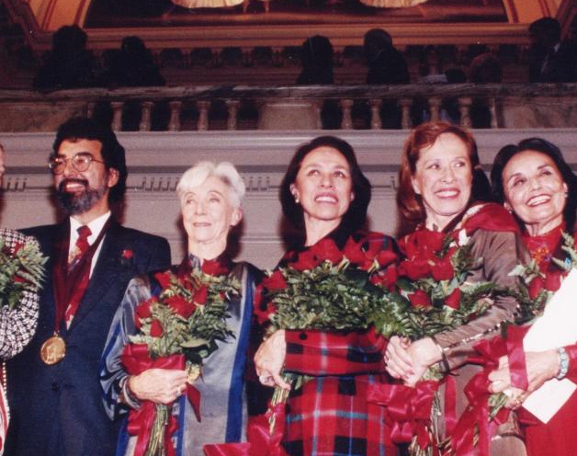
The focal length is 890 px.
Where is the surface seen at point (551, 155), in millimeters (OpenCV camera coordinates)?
(1164, -321, 4030)

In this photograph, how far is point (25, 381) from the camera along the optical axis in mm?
3748

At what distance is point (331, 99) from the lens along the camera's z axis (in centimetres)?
572

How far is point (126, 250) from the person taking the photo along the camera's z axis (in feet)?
13.3

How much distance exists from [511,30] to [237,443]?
7.21 meters

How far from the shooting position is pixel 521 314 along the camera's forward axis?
11.4ft

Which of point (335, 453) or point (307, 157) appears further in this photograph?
point (307, 157)

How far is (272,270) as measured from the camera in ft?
13.2

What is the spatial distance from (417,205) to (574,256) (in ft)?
2.58

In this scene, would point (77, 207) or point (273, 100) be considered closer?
point (77, 207)

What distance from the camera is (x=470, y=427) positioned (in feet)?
11.1

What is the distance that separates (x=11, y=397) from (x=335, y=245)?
150 centimetres

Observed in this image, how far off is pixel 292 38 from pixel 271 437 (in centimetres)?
671

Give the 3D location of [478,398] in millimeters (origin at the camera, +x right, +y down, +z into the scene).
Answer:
(697, 627, 3368)

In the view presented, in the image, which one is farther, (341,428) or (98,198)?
(98,198)

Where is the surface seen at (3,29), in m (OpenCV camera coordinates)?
(-3.02, -2.10, 9.26)

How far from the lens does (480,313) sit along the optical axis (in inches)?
134

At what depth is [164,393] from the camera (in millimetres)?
3406

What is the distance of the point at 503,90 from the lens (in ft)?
18.4

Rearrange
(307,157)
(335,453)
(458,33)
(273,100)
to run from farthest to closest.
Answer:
(458,33)
(273,100)
(307,157)
(335,453)

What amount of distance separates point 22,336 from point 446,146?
6.63 ft

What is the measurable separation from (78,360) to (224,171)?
3.46 feet

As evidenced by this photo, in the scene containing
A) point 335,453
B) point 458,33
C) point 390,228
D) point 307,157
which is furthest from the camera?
point 458,33
